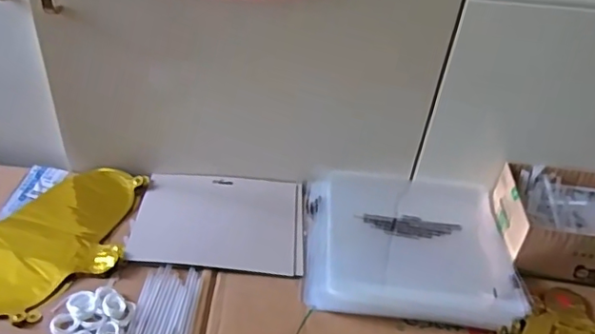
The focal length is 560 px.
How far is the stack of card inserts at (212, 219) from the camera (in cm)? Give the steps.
Opposite edges: (132, 219), (300, 235)
Actual span ≈ 20.6 cm
Span in pixels = √((300 − 132)² + (235 − 219)²) = 169 px
Depth = focal length × actual span ÷ span in pixels = 560 × 20.6 ÷ 169 = 68.3 cm
